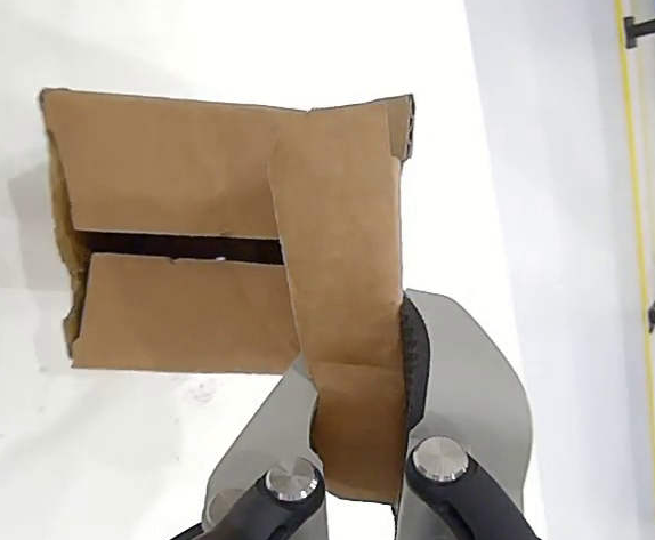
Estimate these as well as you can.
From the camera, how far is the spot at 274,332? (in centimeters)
roughly 16.9 centimeters
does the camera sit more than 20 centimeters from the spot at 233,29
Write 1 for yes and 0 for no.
1
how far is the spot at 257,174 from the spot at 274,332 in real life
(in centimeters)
roughly 4.8 centimeters
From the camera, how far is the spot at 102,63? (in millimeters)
roughly 259 millimeters
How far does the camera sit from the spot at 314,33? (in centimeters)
roughly 33.9 centimeters
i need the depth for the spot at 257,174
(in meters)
roughly 0.153 meters
